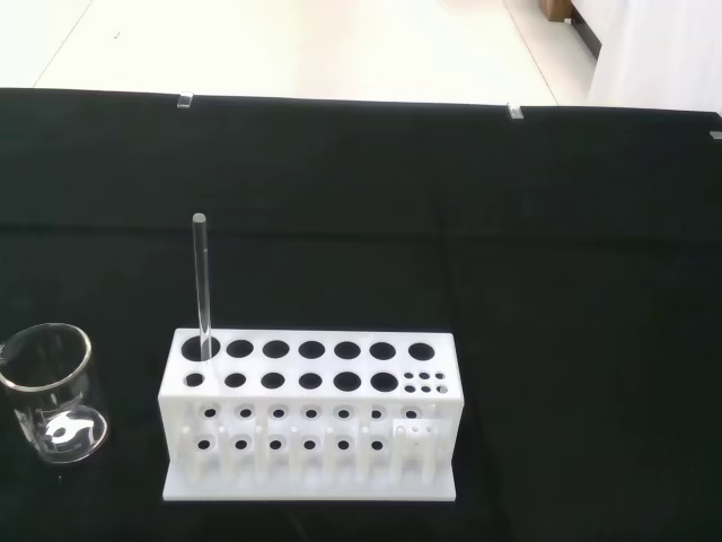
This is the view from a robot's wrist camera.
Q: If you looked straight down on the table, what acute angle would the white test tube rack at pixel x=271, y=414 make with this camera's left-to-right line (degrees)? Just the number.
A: 2
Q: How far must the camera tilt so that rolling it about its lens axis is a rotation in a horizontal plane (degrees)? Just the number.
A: 49
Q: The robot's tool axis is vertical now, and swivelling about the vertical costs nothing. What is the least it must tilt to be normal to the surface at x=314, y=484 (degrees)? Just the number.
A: 6
